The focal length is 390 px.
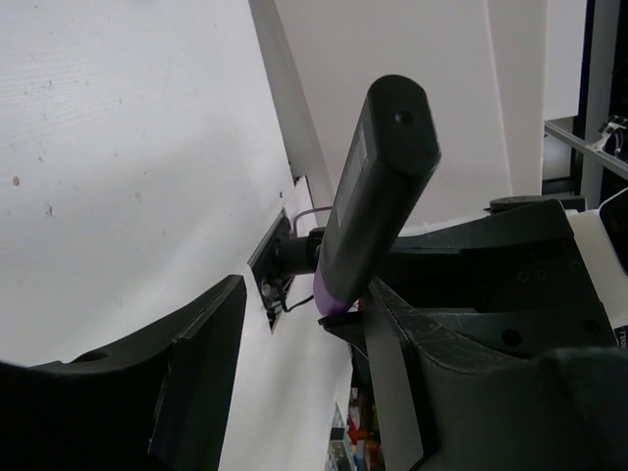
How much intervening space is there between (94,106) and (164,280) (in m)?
0.159

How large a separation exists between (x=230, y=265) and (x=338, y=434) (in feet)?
1.857

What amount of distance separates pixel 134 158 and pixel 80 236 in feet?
0.316

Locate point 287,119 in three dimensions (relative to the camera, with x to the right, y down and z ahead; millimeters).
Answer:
(-62, -264, 830)

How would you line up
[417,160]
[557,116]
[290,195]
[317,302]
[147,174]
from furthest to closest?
[557,116] > [290,195] > [147,174] > [317,302] > [417,160]

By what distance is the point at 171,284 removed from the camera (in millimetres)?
371

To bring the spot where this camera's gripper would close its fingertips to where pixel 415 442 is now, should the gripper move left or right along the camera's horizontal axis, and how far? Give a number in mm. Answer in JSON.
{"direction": "right", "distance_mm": 24}

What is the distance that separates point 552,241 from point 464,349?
5.41 inches

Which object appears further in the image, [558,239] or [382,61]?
[382,61]

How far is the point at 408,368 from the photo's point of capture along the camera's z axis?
7.4cm

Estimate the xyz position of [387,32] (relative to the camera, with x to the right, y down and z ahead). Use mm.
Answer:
(141, -419, 767)

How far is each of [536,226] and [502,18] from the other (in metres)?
0.787

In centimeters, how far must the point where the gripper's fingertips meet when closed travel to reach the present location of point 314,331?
69.6

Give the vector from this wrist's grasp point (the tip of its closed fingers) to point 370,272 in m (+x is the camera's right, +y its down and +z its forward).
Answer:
(0.021, -0.007, -0.038)

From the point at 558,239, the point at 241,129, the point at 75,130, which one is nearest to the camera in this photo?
the point at 558,239

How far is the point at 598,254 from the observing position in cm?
18.6

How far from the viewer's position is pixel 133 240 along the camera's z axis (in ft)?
1.076

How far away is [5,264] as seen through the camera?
22.2cm

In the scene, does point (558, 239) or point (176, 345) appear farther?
point (558, 239)

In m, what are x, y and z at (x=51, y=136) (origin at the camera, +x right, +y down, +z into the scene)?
(-0.182, -0.071, 0.261)

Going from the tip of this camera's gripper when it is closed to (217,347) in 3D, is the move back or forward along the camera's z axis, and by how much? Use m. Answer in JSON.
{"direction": "back", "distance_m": 0.041}

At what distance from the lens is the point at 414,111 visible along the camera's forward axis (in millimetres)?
75

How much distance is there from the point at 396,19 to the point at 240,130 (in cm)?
42.7

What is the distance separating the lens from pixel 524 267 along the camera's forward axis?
0.626 feet

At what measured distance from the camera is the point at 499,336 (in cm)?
16.2

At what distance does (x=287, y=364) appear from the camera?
64.2 cm

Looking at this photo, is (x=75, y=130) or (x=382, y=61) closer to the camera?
(x=75, y=130)
